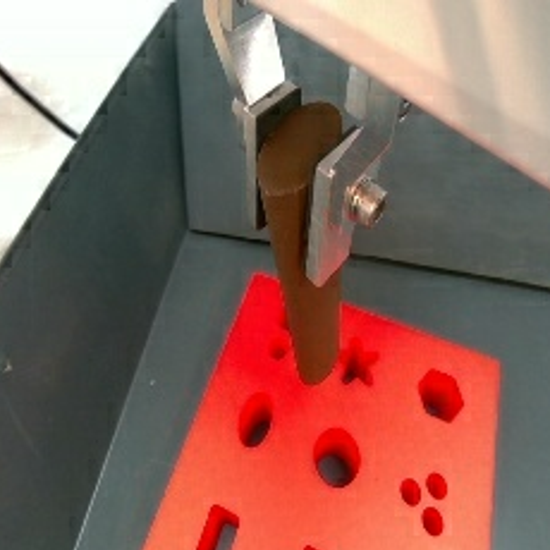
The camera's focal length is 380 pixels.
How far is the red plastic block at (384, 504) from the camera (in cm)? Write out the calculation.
True span ≈ 22.7 cm
Endpoints: (191, 438), (489, 541)
Apparent span = √((489 - 191)² + (541 - 438)²) = 315 px
Depth = focal length × true span / apparent span = 380 × 22.7 / 315 = 27.4 cm
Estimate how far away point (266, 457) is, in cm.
29.5
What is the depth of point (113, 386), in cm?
36.8
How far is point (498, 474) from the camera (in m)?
0.324
